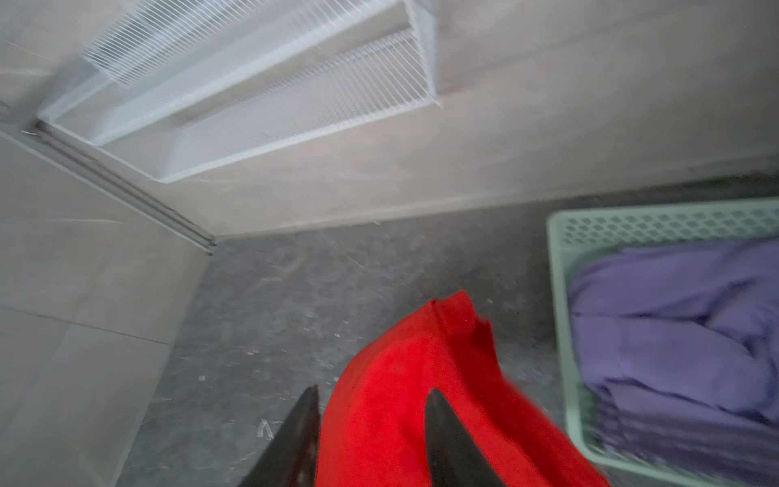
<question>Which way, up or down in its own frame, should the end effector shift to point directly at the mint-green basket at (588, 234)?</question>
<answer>The gripper should go down.</answer>
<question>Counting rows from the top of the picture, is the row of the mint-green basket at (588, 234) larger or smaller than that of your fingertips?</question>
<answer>The row number is smaller for the mint-green basket at (588, 234).</answer>
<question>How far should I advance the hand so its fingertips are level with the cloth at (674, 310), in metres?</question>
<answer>Around 0.184 m forward.</answer>
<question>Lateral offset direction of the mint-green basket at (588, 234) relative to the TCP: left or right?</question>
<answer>Confirmed: right.</answer>
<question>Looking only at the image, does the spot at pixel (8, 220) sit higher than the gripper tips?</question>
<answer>Yes.</answer>
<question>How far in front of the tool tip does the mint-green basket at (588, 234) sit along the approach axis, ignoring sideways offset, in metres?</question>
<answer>Looks like 0.270 m.</answer>
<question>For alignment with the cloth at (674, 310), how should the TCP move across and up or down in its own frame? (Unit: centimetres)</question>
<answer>Move the gripper 35.1 cm right and 11.9 cm down.</answer>
